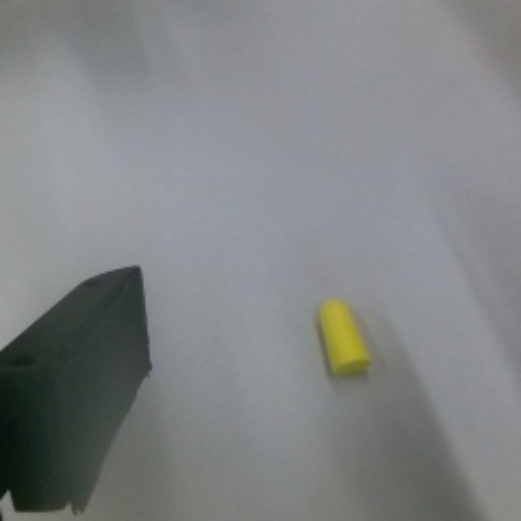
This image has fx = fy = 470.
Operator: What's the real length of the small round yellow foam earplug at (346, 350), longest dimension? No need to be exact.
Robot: 1in
